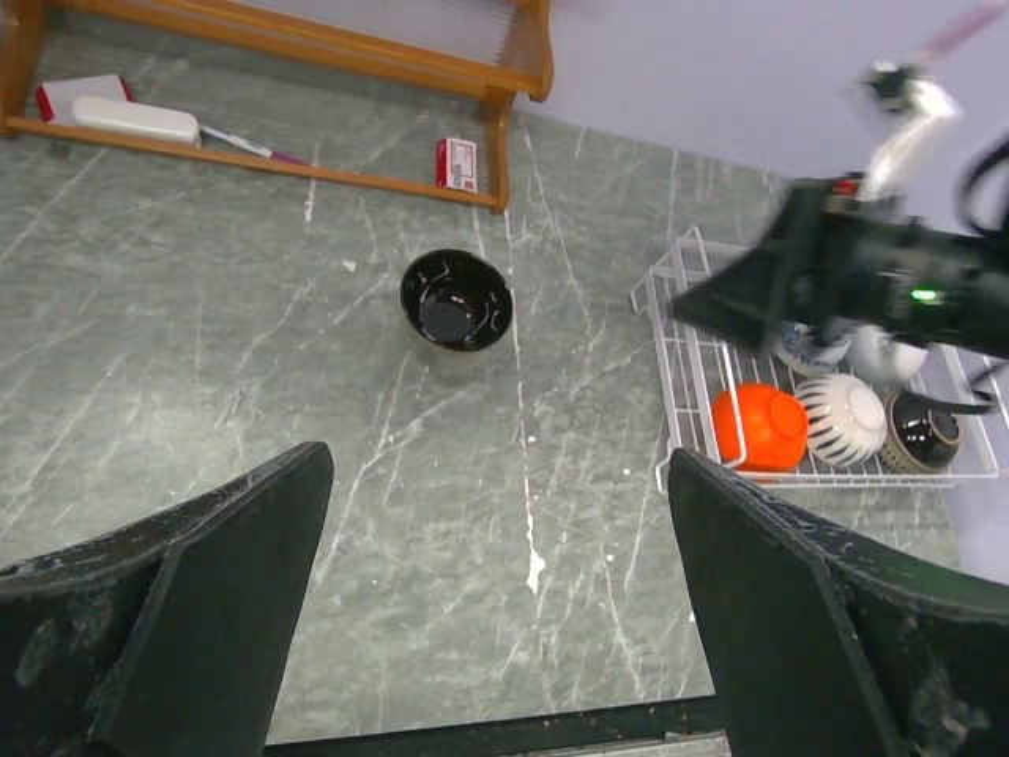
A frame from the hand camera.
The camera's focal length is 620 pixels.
Which of the dark bowl at pixel (453, 295) or the red box at pixel (457, 153) would leave less free room in a box after being packed?
[A] the dark bowl
[B] the red box
A
If someone wrote a plus sign in front of their answer for the length of the dark bowl at pixel (453, 295) minus the length of the red box at pixel (457, 153), did they err?
[A] no
[B] yes
A
